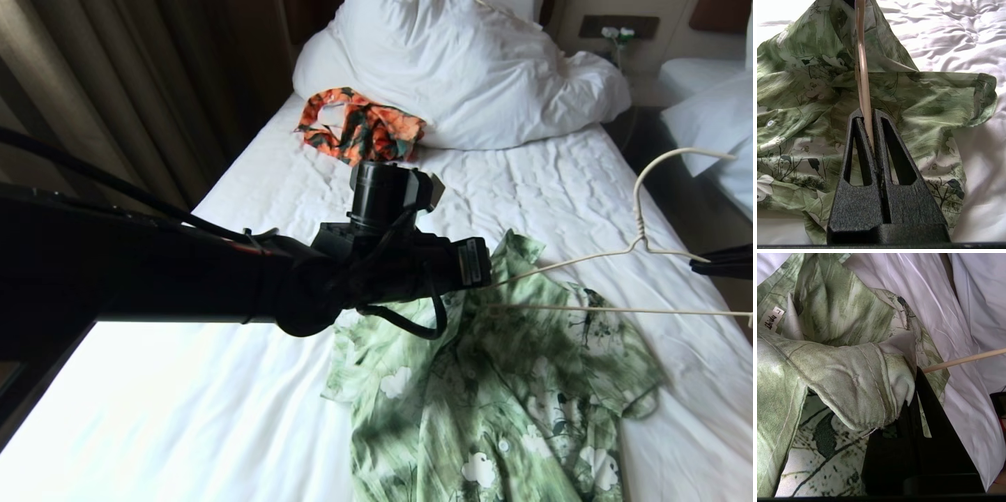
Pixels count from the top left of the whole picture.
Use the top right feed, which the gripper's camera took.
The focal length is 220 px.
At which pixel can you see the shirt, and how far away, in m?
(775, 114), 0.374 m

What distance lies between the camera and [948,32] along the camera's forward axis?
546 mm

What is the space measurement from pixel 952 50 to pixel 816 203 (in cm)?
42.8

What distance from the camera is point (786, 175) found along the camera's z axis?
31.6cm

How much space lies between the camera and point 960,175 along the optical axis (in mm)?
317

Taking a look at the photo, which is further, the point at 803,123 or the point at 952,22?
the point at 952,22

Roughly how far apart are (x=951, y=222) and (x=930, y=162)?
0.080 metres

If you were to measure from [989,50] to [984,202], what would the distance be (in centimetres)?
34.1

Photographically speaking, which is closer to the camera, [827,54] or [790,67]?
[827,54]

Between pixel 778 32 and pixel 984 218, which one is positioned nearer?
pixel 984 218

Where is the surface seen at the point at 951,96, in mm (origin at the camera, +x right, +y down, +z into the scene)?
(106, -43, 359)

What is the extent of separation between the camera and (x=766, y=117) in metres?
0.369

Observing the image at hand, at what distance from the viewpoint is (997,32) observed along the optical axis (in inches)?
21.94

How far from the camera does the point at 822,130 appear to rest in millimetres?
358

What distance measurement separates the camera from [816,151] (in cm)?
34.9

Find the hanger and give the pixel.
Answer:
(862, 69)

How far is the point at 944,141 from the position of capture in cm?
32.8

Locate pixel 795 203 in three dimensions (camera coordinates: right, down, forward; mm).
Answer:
(-121, 111, 300)

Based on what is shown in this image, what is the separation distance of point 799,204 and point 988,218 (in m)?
0.261
